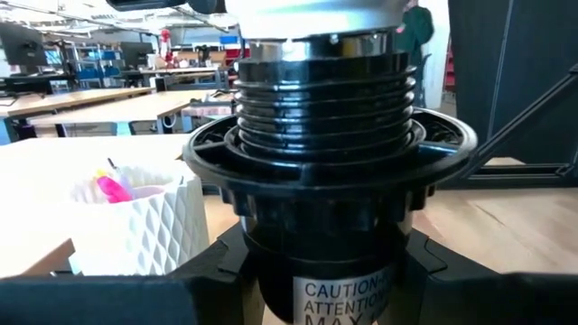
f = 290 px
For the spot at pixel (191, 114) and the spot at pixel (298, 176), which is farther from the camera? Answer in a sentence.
The spot at pixel (191, 114) is further.

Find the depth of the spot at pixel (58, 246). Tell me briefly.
About 0.420 metres.

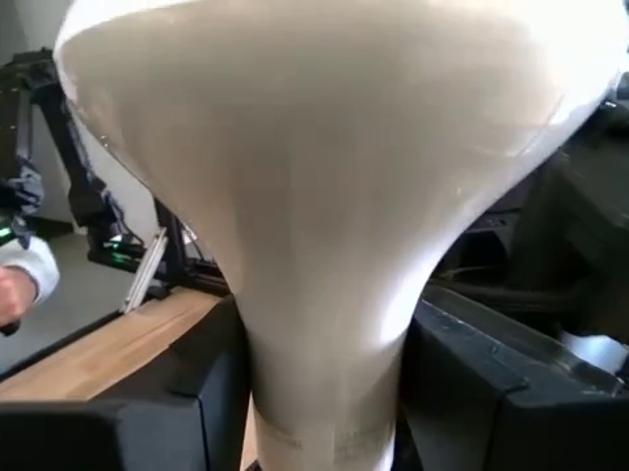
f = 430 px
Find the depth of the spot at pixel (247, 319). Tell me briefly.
About 0.081 metres.

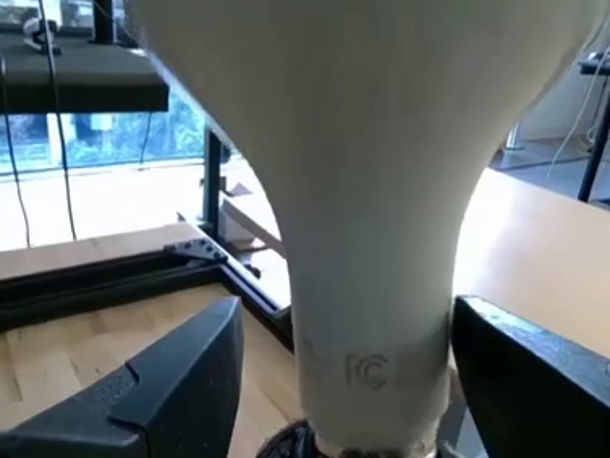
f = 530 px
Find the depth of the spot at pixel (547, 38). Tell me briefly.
About 0.075 metres.

